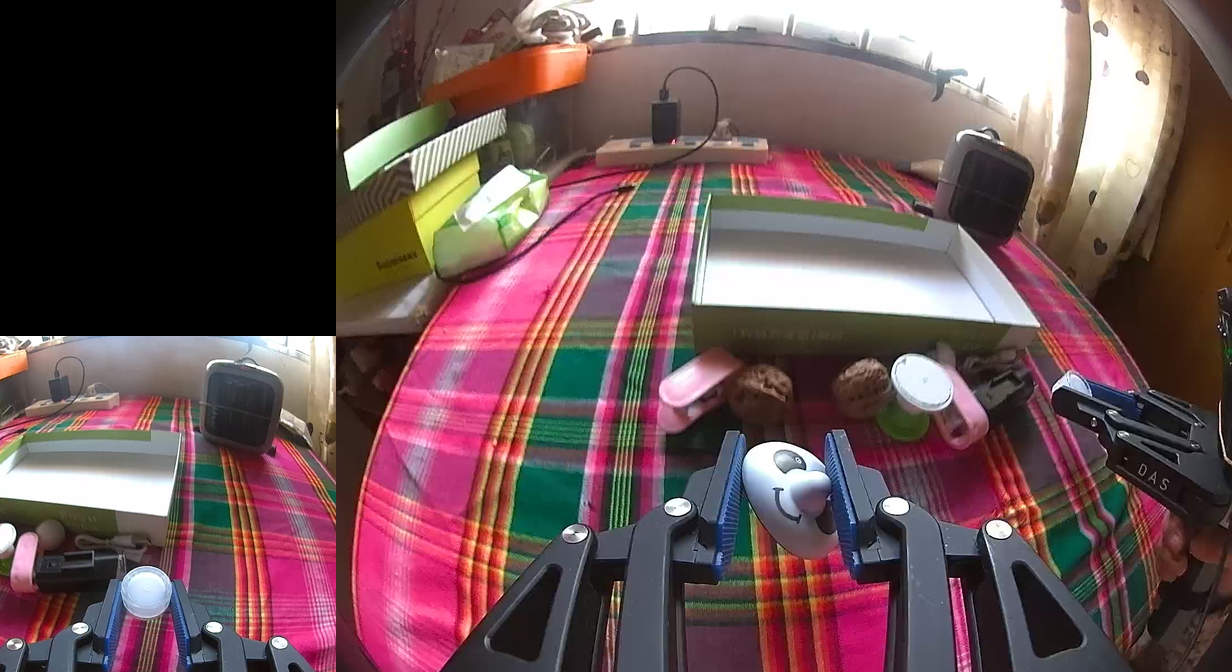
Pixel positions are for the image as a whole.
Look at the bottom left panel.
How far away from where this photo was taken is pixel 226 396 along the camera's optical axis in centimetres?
27.4

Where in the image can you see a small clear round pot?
(145,593)

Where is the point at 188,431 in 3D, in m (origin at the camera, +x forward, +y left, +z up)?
(0.359, -0.037, 0.123)

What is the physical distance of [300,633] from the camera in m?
0.121

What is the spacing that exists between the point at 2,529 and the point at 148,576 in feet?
0.420

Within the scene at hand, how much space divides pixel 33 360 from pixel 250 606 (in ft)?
2.703

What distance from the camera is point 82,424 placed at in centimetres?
38.5

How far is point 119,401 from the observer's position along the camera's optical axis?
1.649 ft

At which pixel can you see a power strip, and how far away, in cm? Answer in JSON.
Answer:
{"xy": [77, 404], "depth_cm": 45.6}

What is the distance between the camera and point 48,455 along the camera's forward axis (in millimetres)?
288

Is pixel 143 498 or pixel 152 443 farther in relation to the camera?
pixel 152 443

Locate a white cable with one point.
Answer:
[109,541]

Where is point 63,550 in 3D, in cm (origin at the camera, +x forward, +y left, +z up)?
(16.7, 8.8, -3.8)

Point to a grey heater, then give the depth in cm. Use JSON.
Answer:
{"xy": [241, 403], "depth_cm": 26.9}

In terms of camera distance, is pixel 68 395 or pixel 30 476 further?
pixel 68 395

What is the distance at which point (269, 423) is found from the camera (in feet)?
0.876

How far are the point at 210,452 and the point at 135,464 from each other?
111 millimetres

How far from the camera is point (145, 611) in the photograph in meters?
0.099

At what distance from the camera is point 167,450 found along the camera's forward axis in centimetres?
27.8

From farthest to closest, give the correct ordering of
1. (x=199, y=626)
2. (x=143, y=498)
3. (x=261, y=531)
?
(x=143, y=498), (x=261, y=531), (x=199, y=626)

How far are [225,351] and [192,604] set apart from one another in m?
0.626
